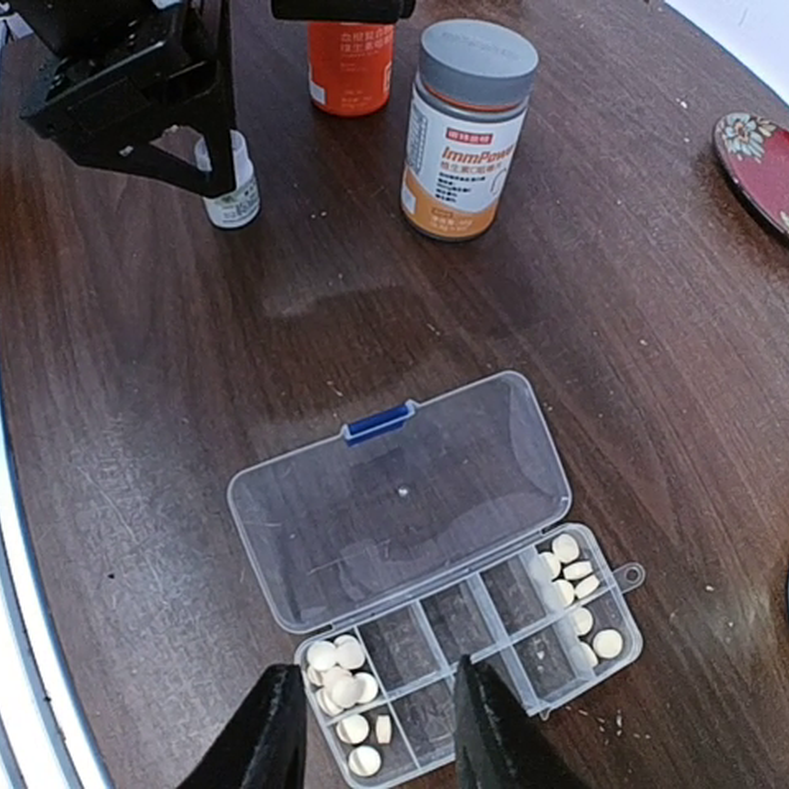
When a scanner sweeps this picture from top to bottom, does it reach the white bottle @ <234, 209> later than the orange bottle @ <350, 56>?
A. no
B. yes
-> B.
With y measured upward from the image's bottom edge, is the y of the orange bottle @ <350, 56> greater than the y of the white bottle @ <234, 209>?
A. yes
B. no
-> A.
